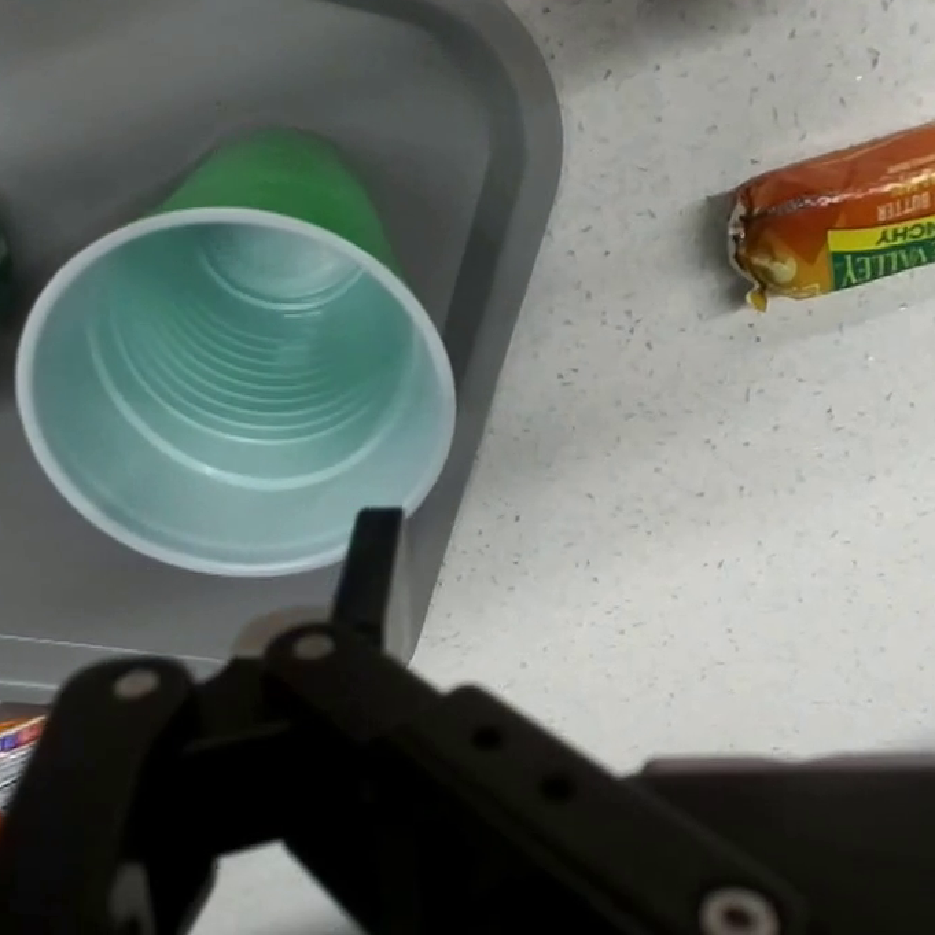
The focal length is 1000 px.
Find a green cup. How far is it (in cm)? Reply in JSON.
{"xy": [234, 387], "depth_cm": 28.3}
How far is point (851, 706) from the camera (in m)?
0.477
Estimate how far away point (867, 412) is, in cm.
38.5
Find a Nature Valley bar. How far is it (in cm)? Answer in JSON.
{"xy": [905, 202], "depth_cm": 31.0}
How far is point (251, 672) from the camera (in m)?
0.115
